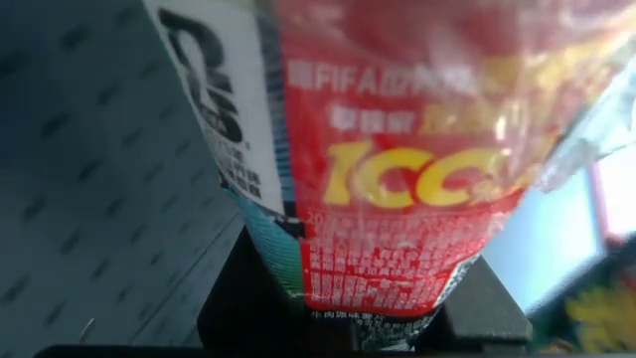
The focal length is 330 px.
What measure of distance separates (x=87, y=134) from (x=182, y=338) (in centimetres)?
16.7

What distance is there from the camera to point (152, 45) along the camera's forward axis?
156mm

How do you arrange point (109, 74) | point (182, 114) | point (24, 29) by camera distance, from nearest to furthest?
point (24, 29) < point (109, 74) < point (182, 114)

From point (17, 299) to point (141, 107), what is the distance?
3.87 inches

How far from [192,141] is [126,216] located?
57 millimetres

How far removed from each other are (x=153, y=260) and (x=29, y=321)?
6.3 centimetres

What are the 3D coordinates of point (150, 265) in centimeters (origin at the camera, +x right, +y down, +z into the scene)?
(-10.1, 5.0, 19.6)

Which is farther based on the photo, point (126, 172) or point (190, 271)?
point (190, 271)

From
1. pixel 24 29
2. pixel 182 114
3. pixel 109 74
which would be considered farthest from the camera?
pixel 182 114

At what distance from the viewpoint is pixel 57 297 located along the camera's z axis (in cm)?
15.0

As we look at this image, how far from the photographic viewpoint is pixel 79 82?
0.436 feet

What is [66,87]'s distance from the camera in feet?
0.422

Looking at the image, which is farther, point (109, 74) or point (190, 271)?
point (190, 271)

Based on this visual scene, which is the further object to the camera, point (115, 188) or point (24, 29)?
point (115, 188)

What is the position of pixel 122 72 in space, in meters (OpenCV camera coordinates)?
(-0.089, -0.050, 0.147)

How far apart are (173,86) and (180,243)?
10.2cm

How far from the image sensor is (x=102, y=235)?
6.40 inches

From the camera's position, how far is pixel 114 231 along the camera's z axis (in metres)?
0.168

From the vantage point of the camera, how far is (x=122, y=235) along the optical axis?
0.569 ft

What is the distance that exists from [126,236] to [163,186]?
3.3 cm

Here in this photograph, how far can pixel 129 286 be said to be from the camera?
186 millimetres

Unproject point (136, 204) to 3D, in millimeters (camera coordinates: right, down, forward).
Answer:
(-98, 12, 176)

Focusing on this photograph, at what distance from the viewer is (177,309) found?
22.7 centimetres
